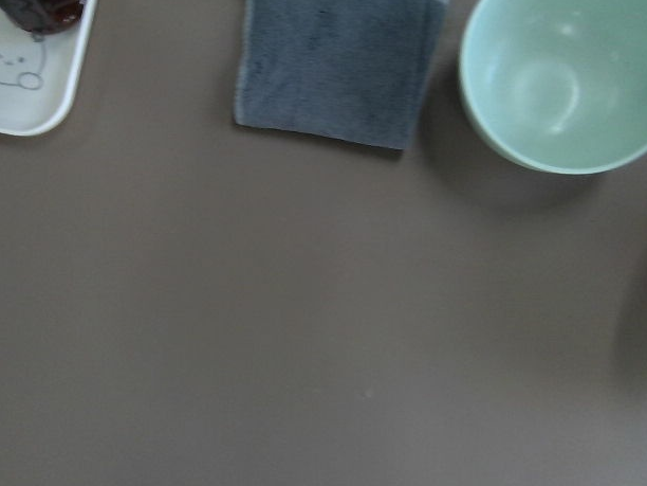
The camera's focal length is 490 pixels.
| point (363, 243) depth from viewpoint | 34.6 centimeters |
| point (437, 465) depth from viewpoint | 33.8 centimeters |
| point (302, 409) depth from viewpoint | 34.3 centimeters |
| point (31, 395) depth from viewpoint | 34.8 centimeters |
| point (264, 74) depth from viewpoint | 35.0 centimeters |
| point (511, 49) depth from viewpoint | 34.2 centimeters |
